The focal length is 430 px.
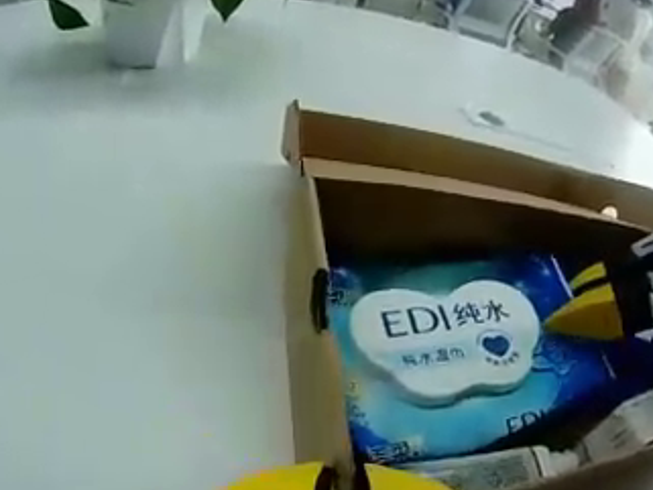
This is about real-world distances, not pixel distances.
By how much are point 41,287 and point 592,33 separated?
3.203 m

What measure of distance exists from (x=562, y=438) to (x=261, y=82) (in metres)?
0.488

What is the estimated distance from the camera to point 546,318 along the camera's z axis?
0.753 ft

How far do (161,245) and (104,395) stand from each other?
0.380 feet

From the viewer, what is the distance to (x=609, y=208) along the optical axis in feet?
1.118

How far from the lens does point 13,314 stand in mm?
214

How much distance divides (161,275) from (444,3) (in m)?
2.752

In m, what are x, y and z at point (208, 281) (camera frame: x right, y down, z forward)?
(-0.075, 0.023, 0.266)

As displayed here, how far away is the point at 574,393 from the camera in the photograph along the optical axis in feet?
0.648

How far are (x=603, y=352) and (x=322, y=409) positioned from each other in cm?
18.6

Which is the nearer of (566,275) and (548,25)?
(566,275)

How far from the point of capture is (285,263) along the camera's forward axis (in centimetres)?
29.0

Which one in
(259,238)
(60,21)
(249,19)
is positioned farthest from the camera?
(249,19)

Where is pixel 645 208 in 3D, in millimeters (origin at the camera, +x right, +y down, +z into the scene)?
(279, -36, 299)

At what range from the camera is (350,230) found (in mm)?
234

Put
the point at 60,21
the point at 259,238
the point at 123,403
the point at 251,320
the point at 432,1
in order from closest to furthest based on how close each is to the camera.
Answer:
the point at 123,403 < the point at 251,320 < the point at 259,238 < the point at 60,21 < the point at 432,1

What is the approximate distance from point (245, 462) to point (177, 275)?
128mm

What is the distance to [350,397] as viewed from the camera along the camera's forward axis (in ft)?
0.629

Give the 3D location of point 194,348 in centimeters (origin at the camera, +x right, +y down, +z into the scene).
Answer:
(-7.5, 5.8, 22.9)

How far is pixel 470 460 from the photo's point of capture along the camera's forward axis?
0.576 ft

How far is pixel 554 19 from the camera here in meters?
2.546

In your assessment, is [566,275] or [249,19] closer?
[566,275]
